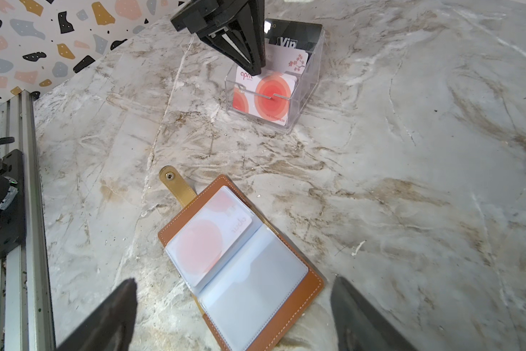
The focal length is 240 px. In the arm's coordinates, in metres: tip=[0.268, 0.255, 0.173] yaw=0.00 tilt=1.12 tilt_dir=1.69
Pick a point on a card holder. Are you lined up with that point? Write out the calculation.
Card holder: at (259, 286)
Going straight down, the gripper lands at: (274, 320)
Error right in the picture: about -0.011 m
Error up in the picture: about 0.025 m
Picture right, in the arm's axes = (cos(yaw), sin(yaw)) = (cos(0.00), sin(0.00)) = (1.000, 0.000)
Picture up, in the arm's axes = (-sin(yaw), cos(yaw)) = (0.000, 1.000)
Move = error right * picture right + error up * picture up = -0.011 * (1.000, 0.000) + 0.025 * (0.000, 1.000) = (-0.011, 0.025) m
Goal = tip + move = (0.268, 0.255) + (-0.011, 0.025) = (0.257, 0.280) m
Distance to move = sqrt((-0.011)^2 + 0.025^2) = 0.027 m
Lined up (within 0.02 m)? 0.027 >= 0.02, so no
